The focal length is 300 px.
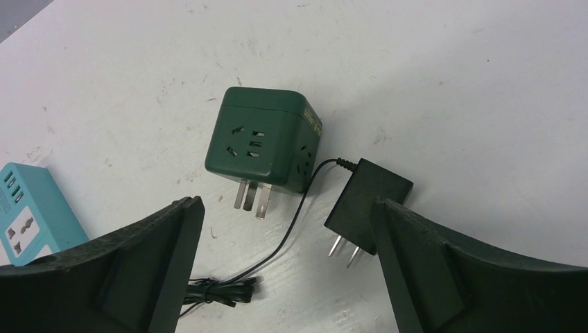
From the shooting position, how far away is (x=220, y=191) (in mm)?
243

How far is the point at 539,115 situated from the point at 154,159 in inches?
11.54

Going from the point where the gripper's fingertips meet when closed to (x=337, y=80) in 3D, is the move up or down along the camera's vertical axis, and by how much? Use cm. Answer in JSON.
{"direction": "up", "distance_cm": 8.4}

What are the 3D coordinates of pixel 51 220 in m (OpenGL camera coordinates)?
(-0.214, -0.049, -0.265)

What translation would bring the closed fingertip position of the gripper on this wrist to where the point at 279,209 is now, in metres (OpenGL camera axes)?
(-0.006, -0.014, -0.074)

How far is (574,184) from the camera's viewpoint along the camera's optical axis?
168 millimetres

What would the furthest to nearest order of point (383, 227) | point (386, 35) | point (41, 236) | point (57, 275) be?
1. point (41, 236)
2. point (386, 35)
3. point (383, 227)
4. point (57, 275)

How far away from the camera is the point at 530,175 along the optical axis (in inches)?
6.92

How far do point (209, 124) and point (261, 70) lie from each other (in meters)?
0.065

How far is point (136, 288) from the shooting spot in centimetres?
8.7

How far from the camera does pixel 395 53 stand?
0.730ft

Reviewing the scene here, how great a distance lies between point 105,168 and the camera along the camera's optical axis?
0.292 m

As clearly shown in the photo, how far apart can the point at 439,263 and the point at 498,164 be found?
0.441 feet

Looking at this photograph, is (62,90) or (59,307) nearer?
(59,307)

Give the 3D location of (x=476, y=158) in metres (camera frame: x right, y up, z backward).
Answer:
(0.116, 0.005, -0.188)

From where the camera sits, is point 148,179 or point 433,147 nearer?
point 433,147

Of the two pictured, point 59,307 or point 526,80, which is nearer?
point 59,307

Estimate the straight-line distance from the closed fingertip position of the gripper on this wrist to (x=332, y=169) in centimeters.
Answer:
7.7

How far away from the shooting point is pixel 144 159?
27.9 centimetres

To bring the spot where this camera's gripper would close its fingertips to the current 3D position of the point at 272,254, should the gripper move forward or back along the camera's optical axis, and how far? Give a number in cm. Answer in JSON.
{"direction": "forward", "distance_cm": 6.3}

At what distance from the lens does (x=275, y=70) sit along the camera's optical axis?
0.834 ft

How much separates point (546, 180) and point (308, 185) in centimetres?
14.3

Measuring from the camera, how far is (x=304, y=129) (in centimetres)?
18.9

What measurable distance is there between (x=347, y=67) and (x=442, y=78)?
0.222ft

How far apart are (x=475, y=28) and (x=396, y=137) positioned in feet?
0.309

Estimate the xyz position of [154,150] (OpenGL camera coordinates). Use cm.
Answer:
(-12.6, 1.4, -27.7)

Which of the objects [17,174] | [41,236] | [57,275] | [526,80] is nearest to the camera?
[57,275]
